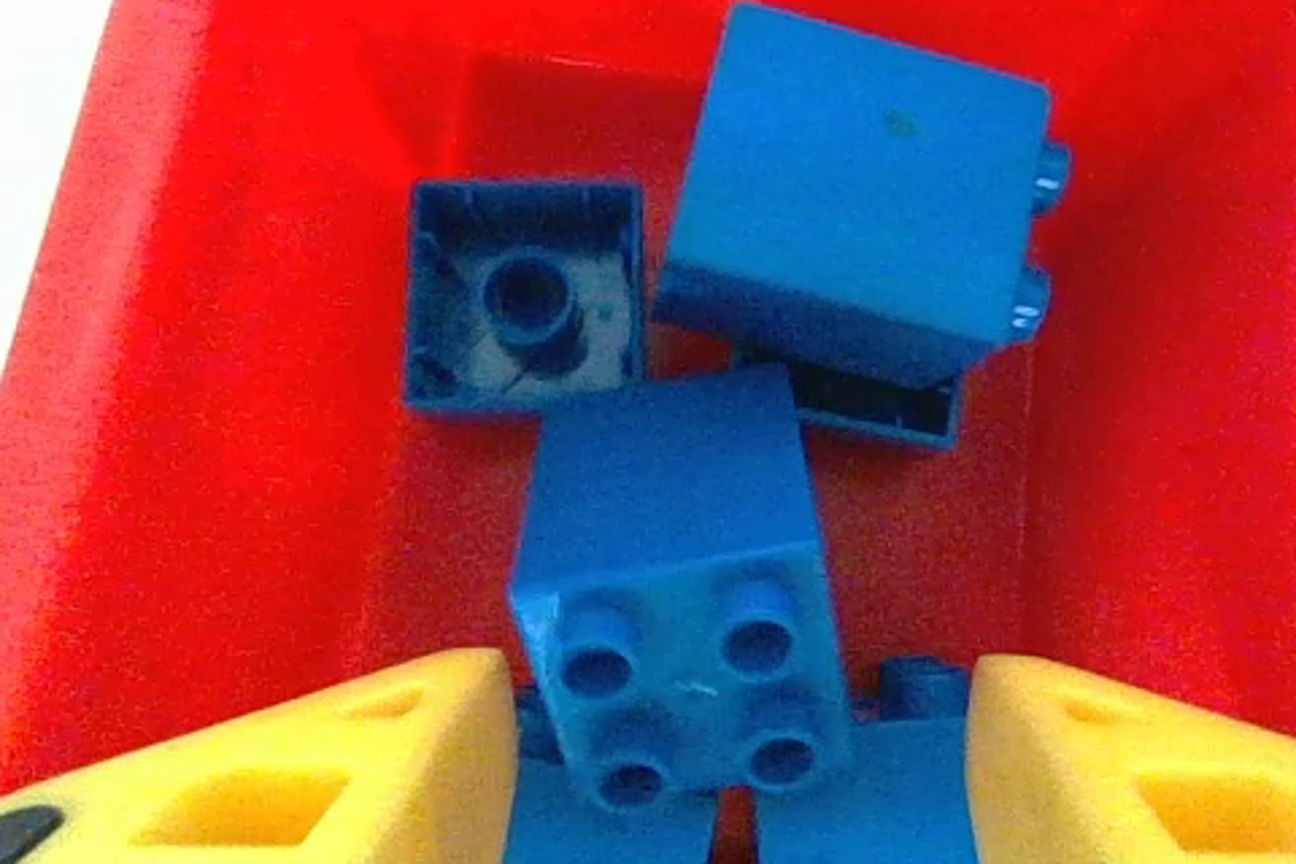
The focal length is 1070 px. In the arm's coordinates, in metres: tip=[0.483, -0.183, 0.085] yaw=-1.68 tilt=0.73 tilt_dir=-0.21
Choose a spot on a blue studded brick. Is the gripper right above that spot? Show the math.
Blue studded brick: pixel (679, 581)
Spot straight below the gripper: (728, 694)
Offset right in the picture ≈ -0.005 m
Offset up in the picture ≈ 0.010 m
Picture right, in the arm's axes = (cos(yaw), sin(yaw)) = (cos(-1.68), sin(-1.68)) = (-0.109, -0.994)
Picture up, in the arm's axes = (-sin(yaw), cos(yaw)) = (0.994, -0.109)
Move = offset right × picture right + offset up × picture up = -0.005 × (-0.109, -0.994) + 0.010 × (0.994, -0.109) = (0.010, 0.004) m
Target = tip + move = (0.483, -0.183) + (0.010, 0.004) = (0.493, -0.179) m
Length of the move = √(0.010² + 0.004²) = 0.011 m
Lined up (within 0.02 m)? 0.011 < 0.02, so yes
